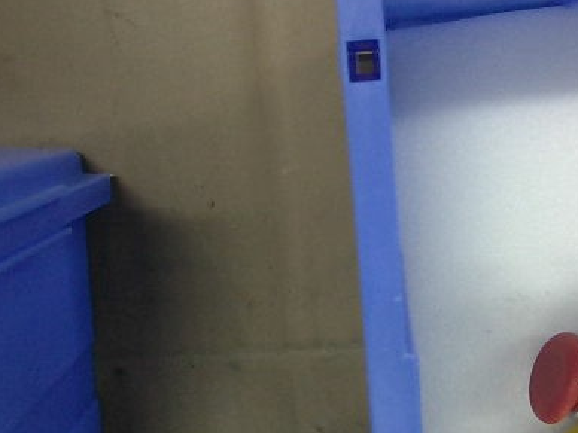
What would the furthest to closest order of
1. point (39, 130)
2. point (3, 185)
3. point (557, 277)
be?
1. point (39, 130)
2. point (557, 277)
3. point (3, 185)

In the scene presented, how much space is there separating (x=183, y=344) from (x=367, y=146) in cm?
19.7

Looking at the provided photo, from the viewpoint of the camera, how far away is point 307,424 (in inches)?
13.45

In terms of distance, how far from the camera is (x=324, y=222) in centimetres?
32.0

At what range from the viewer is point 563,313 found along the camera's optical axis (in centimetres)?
29.2

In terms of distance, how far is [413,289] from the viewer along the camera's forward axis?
0.298 m

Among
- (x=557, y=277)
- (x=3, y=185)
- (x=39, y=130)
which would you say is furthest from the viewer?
(x=39, y=130)

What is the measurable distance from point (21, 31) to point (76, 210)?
8.9 centimetres

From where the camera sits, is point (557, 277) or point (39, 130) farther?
point (39, 130)

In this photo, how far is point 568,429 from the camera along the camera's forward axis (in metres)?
0.298

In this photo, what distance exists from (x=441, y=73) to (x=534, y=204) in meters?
0.067

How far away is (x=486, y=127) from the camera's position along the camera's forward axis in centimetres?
28.1

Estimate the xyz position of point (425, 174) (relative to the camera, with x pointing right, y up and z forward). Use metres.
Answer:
(0.057, 0.017, 0.288)

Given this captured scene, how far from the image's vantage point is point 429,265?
29.5cm

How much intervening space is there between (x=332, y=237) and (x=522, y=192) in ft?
0.286

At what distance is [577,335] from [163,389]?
20.0 cm

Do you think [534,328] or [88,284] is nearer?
[534,328]

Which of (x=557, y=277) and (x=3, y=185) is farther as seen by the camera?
(x=557, y=277)

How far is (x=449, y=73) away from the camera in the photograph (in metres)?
0.278

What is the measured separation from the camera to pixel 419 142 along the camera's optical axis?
28.5 centimetres

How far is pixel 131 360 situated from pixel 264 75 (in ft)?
0.508

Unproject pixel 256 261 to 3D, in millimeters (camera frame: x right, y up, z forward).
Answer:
(-15, -21, 327)

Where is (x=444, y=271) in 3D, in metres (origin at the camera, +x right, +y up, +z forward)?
(0.068, -0.024, 0.295)
